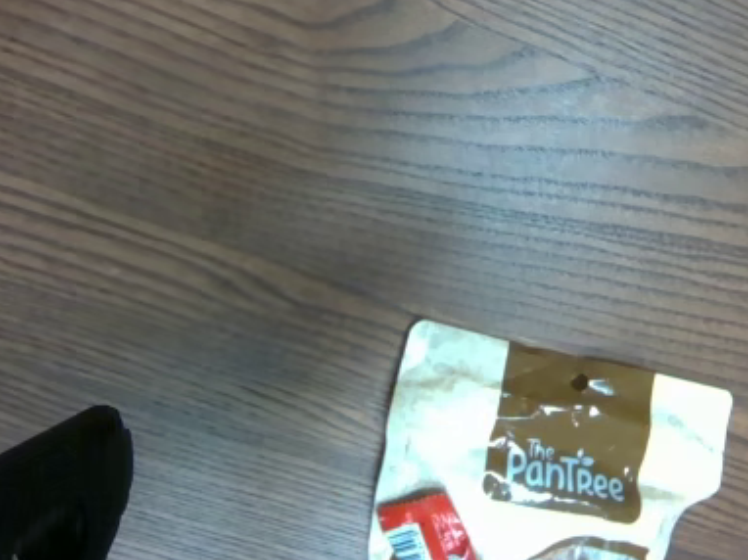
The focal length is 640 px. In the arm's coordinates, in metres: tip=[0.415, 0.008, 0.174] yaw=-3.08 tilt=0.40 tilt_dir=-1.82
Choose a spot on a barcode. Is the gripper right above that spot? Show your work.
Barcode: pixel (406, 541)
Where the gripper would land: (399, 265)
Gap right in the picture ~ 0.003 m
Gap up in the picture ~ -0.113 m
Picture right, in the arm's axes = (cos(yaw), sin(yaw)) = (cos(-3.08), sin(-3.08)) = (-0.998, -0.062)
Picture up, in the arm's axes = (-sin(yaw), cos(yaw)) = (0.062, -0.998)
Move = gap right * picture right + gap up * picture up = 0.003 * (-0.998, -0.062) + (-0.113) * (0.062, -0.998) = (-0.010, 0.113) m
New position = tip + move = (0.415, 0.008) + (-0.010, 0.113) = (0.405, 0.121) m
Length of the move = sqrt((-0.010)**2 + 0.113**2) = 0.113 m
Lined up (within 0.02 m)? 0.113 >= 0.02, so no
